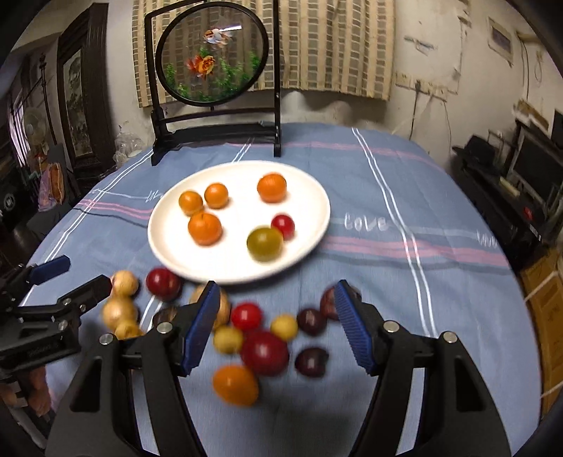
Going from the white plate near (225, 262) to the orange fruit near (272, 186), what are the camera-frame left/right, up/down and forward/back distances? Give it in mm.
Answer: right: 54 / up: 102 / forward: 63
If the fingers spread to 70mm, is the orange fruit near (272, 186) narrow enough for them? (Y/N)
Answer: Y
